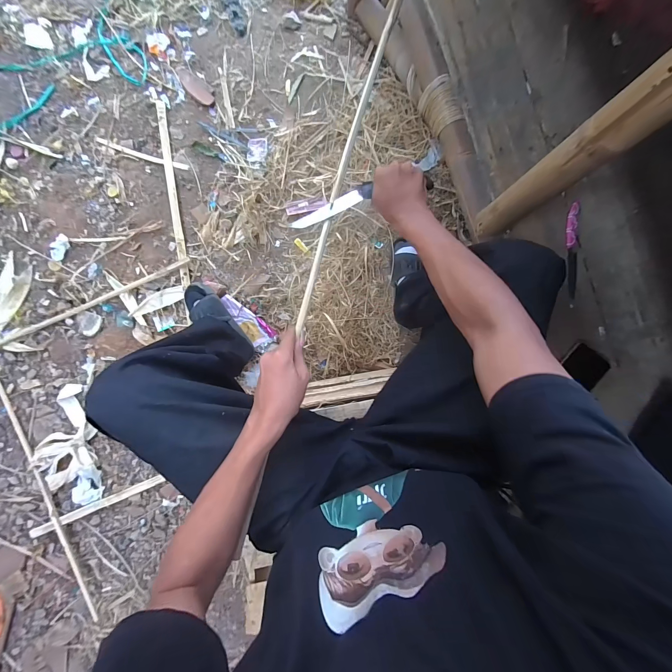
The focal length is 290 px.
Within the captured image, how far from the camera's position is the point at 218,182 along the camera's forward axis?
880mm

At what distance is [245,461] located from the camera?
14.07 inches

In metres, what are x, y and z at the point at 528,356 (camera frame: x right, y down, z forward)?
(0.186, 0.020, 0.283)

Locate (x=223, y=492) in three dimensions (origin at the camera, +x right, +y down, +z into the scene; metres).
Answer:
(-0.135, 0.188, 0.352)

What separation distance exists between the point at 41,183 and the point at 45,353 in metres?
0.510

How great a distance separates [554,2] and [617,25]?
135 millimetres

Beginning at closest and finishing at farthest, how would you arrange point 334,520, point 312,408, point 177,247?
point 334,520 < point 312,408 < point 177,247

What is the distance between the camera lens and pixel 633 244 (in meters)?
0.602

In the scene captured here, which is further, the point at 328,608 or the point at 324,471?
the point at 324,471

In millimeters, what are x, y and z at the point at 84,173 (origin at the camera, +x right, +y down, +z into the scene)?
(-761, -492, 887)

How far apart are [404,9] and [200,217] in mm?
712

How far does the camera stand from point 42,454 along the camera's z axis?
2.789ft

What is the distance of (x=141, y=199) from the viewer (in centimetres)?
88.6

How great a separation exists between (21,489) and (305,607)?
44.50 inches

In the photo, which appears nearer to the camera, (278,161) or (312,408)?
(312,408)

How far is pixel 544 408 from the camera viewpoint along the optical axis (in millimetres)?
233

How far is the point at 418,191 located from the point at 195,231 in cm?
70.5

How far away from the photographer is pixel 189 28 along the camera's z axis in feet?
2.922

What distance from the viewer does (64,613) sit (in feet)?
2.813

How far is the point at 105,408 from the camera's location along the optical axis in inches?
14.73

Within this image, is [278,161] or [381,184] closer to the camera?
[381,184]

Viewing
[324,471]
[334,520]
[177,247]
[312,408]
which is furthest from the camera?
[177,247]

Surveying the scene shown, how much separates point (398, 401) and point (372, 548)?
22.2cm
